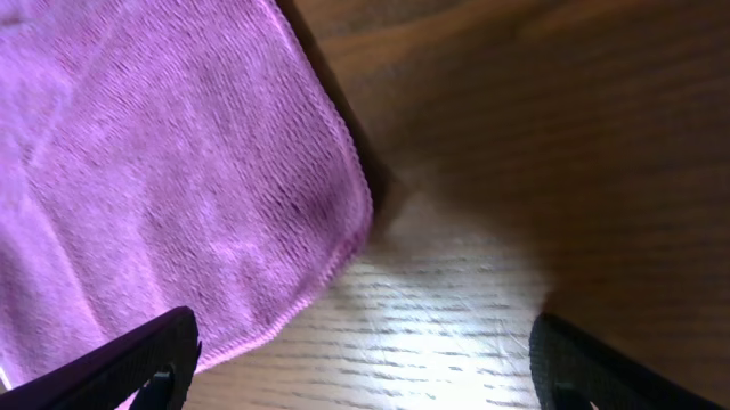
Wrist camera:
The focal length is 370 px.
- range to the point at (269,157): 12.3 centimeters
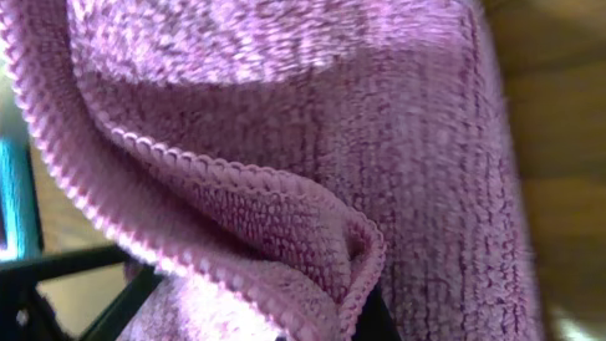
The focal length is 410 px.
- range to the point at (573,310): 8.5 centimeters
